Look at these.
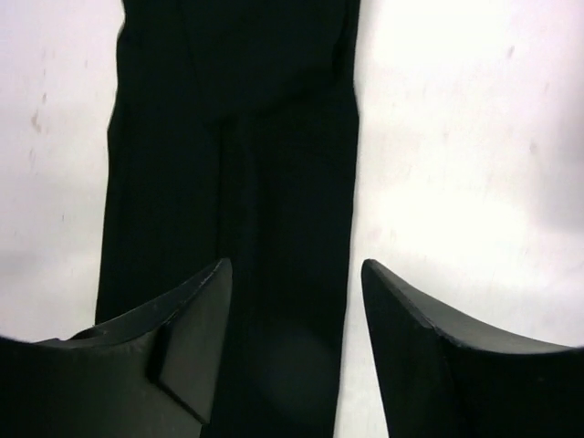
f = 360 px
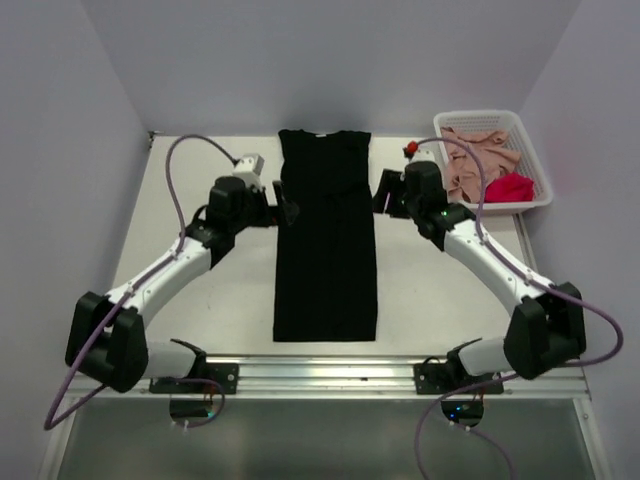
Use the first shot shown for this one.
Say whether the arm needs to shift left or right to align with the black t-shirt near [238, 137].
Left.
